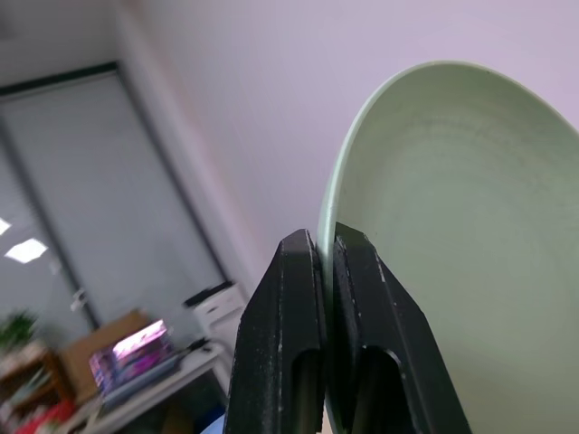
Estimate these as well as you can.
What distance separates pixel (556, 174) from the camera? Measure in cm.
17.0

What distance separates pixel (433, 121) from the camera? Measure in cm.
14.4

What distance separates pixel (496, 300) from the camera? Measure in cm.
13.8

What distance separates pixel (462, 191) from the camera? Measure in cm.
14.8

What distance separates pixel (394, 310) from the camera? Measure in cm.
6.5

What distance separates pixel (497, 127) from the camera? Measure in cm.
16.1

